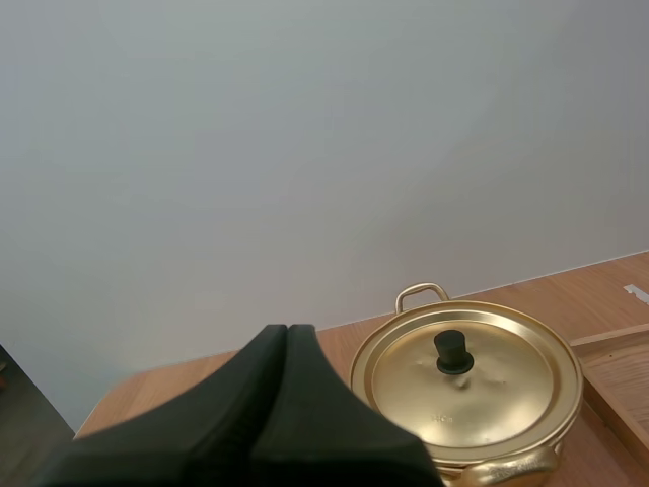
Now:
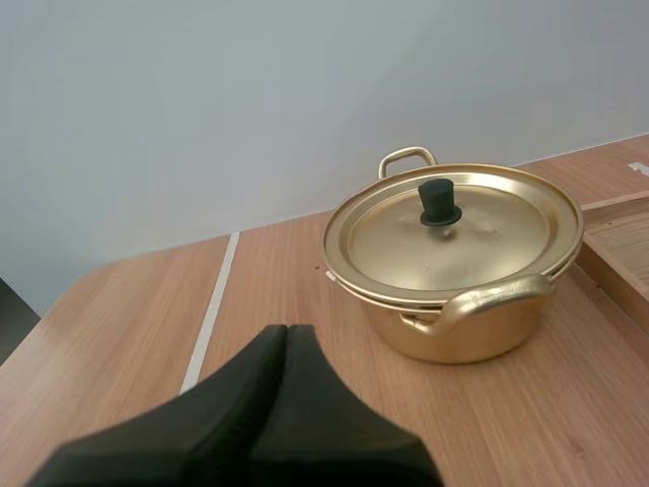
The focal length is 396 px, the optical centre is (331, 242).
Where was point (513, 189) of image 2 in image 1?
[519, 331]
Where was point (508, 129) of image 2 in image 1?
[510, 251]
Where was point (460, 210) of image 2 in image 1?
[472, 358]
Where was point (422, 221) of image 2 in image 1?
[438, 367]
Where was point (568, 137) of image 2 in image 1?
[566, 257]
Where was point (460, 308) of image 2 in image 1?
[479, 479]
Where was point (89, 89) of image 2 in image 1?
[139, 225]
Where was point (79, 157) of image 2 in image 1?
[123, 280]
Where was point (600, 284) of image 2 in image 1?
[607, 423]
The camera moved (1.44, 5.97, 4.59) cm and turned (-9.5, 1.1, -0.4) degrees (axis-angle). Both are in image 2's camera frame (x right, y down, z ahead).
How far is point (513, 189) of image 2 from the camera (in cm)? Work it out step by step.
Match in image 1: (519, 331)
Lens distortion: small
With the camera's turn undone = (519, 331) rotated by (9.5, -1.1, 0.4) degrees = (505, 265)
Disparity in y = 265 - 189 = 76 px
Pixels from centre = 265 - 242 = 23 px
Depth = (focal length × move down - pixels from centre × move ahead) / disparity = (396 × 5.97 - 23 × 4.59) / 76 = (2364.12 - 105.57) / 76 = 2258.55 / 76 = 29.7 cm
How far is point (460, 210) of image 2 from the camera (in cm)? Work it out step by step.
Match in image 1: (472, 358)
Lens distortion: small
With the camera's turn undone = (472, 358) rotated by (9.5, -1.1, 0.4) degrees = (458, 290)
Disparity in y = 290 - 210 = 80 px
Pixels from centre = 290 - 242 = 48 px
Depth = (focal length × move down - pixels from centre × move ahead) / disparity = (396 × 5.97 - 48 × 4.59) / 80 = (2364.12 - 220.32) / 80 = 2143.8 / 80 = 26.8 cm
